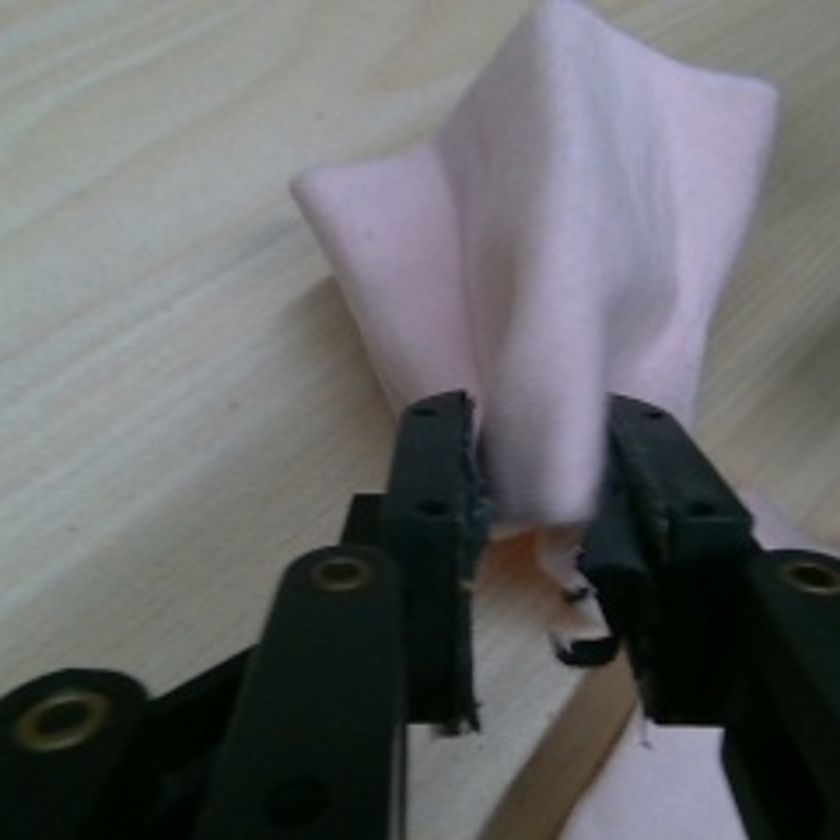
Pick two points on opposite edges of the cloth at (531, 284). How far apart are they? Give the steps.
Actual size ≈ 6.8 cm
Edge pixels: (387, 388), (776, 109)
Size in the image = √((776 - 387)² + (388 - 109)²) = 479 px
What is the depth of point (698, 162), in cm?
10.2
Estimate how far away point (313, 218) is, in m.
0.108
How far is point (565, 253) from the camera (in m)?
0.086
